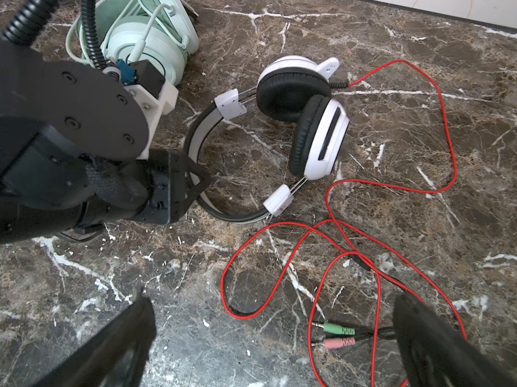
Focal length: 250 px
To reach the white-and-black headphones at pixel column 318, row 132, the hand has to go right.
The approach depth from the fingertips to the white-and-black headphones at pixel column 318, row 132 is about 18.4 centimetres.
